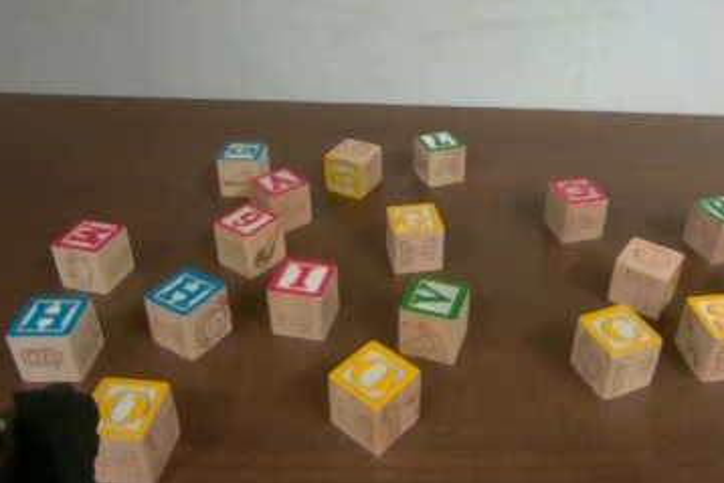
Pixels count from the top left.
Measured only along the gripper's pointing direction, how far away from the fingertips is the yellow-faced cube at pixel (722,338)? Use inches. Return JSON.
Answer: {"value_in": 7.2}
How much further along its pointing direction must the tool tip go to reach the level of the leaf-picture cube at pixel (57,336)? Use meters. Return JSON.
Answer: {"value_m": 0.173}
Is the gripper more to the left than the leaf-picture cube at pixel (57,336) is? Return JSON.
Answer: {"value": false}
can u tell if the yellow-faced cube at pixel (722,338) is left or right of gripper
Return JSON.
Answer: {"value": "right"}
